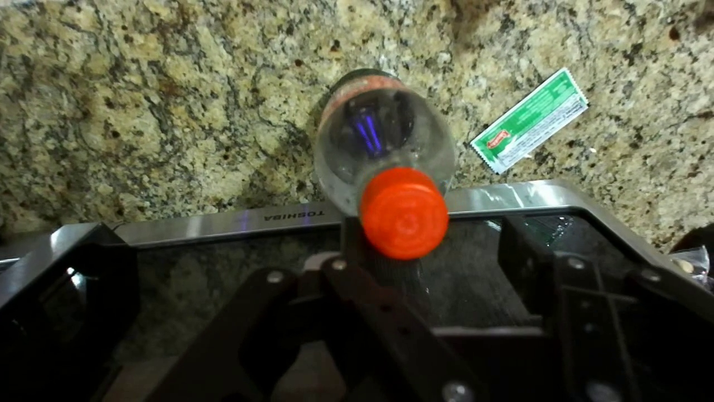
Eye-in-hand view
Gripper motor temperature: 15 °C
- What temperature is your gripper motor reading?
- 15 °C
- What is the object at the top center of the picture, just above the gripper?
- A clear plastic bottle
- What is the depth value of the spot at pixel [14, 102]? No need to be exact. Tell me briefly.
- Roughly 336 mm.
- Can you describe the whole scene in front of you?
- A clear bottle with an orange-red cap stands on a speckled, granite-like surface, with a small green and white packet to its right. A silver-edged item marked TOSHIBA with a dark surface runs across the middle, and black gripper parts with screws fill much of the lower part of the view.
- Distance, the green packet at [529, 123] to the spot at pixel [205, 76]? No need to be exact. Answer in a sentence.
- I get 274 mm.
- distance from camera to the spot at pixel [143, 56]? No need to be exact. Answer in a sentence.
- The spot at pixel [143, 56] sits about 324 mm away.
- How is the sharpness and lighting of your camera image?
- The image is slightly soft, with the speckled surface well lit at the top and the lower part quite dark.
- I'm trying to figure out if the spot at pixel [490, 339] or the green packet at [529, 123] is closer to the camera. Which? Answer in a sentence.
- It's the spot at pixel [490, 339].
